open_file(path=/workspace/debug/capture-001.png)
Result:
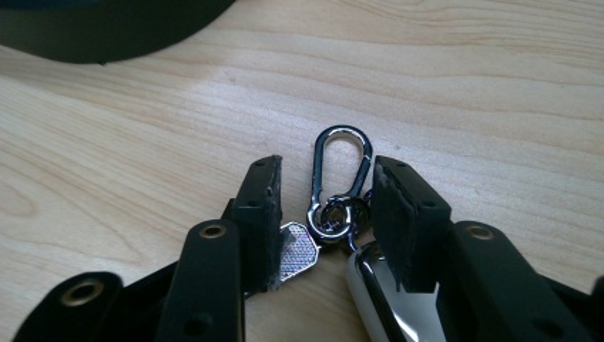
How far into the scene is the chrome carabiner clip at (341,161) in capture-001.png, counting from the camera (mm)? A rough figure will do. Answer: Around 121 mm.
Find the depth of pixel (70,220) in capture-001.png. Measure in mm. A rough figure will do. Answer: Pixel (70,220) in capture-001.png sits about 117 mm away.
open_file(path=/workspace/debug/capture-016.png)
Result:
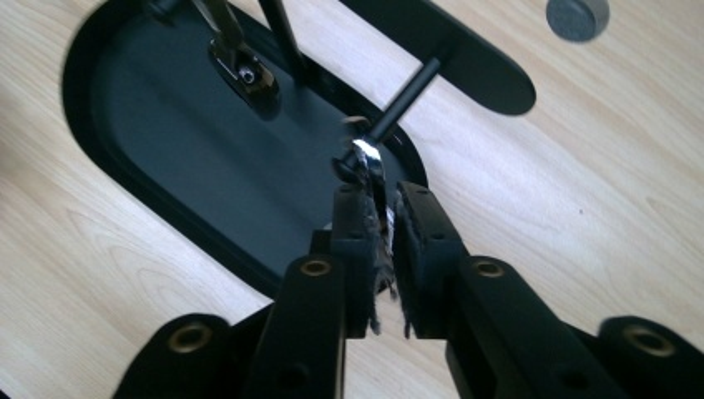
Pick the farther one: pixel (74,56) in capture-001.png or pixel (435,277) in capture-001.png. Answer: Pixel (74,56) in capture-001.png is further.
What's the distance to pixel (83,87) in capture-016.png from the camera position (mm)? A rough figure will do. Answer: Depth: 286 mm.
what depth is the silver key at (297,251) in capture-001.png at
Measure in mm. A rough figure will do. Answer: It's 109 mm away.
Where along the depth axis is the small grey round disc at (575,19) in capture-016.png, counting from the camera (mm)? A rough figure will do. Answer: Maybe 285 mm.
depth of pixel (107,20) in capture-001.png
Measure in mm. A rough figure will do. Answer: Estimated at 117 mm.
